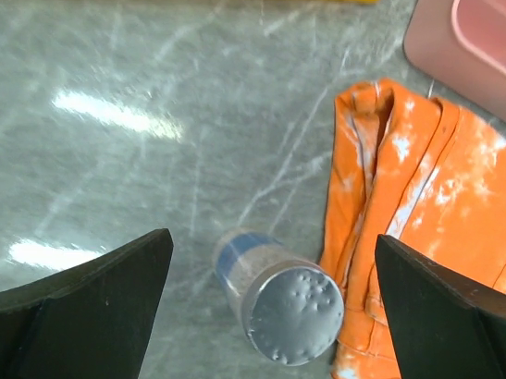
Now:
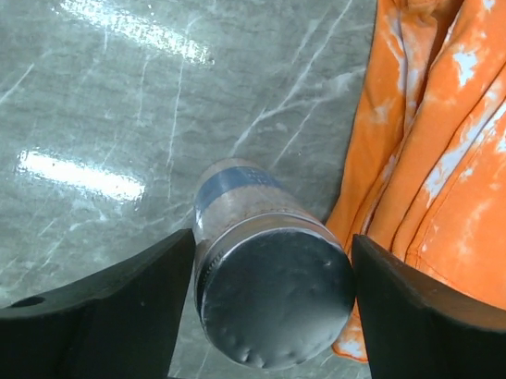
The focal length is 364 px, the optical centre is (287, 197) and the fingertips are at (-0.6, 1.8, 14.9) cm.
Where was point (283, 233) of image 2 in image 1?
[295, 270]
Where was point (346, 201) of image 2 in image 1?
[329, 253]
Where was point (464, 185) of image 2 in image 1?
[417, 231]
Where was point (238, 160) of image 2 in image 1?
[245, 228]
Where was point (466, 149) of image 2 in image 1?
[414, 204]
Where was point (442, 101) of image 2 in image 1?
[390, 172]
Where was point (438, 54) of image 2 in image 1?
[381, 141]
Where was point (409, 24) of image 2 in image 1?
[359, 119]
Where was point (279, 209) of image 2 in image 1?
[288, 257]
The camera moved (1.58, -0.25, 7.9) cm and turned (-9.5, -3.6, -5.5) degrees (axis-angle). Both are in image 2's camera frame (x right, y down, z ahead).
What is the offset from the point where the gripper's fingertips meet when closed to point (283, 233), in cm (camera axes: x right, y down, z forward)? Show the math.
In image 1: (295, 270)
Lens distortion: small
Corrected for the turn = (295, 270) rotated by (9.5, 3.6, 5.5) degrees = (314, 210)
Shift in x = 314 - 283 = 31 px
Pixels from centre = 314 - 287 = 27 px
Depth = (focal length · move right - pixels from centre · move ahead) / shift = (364 · 1.58 - 27 · 7.9) / 31 = (575.12 - 213.3) / 31 = 361.82 / 31 = 11.7 cm
Right of the camera = (x - centre x) · depth / focal length = (283 - 287) · 11.7 / 364 = -0.1 cm
Down from the camera = (y - centre y) · depth / focal length = (233 - 197) · 11.7 / 364 = 1.2 cm
Offset = (right, down, depth) - fingertips = (-0.1, 1.2, 11.7) - (-0.6, 1.8, 14.9) = (0.5, -0.6, -3.2) cm
Between the fingers? no
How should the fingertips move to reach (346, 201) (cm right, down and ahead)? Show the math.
In image 1: (329, 253)
Lens distortion: small
Corrected for the turn = (329, 253) rotated by (9.5, 3.6, 5.5) degrees = (349, 197)
Shift in y = 197 - 201 = -4 px, too small to triangulate
Depth ≈ 27.0 cm
Right of the camera = (x - centre x) · depth / focal length = (346 - 287) · 27.0 / 364 = 4.4 cm
Down from the camera = (y - centre y) · depth / focal length = (201 - 197) · 27.0 / 364 = 0.3 cm
Offset = (right, down, depth) - fingertips = (4.4, 0.3, 27.0) - (-0.6, 1.8, 14.9) = (5.0, -1.5, 12.1) cm
Between the fingers? no
